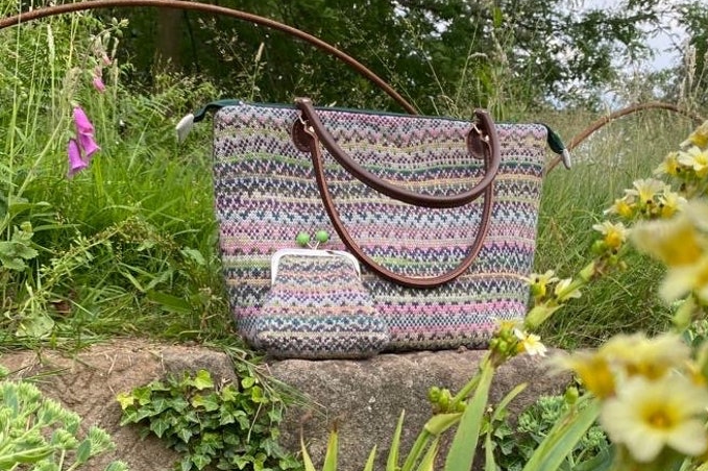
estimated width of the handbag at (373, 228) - 0.341 m
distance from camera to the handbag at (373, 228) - 1.247 m
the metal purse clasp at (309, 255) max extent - 0.085 m
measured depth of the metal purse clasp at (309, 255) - 1.186 m
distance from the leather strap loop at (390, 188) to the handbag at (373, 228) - 0.100 m
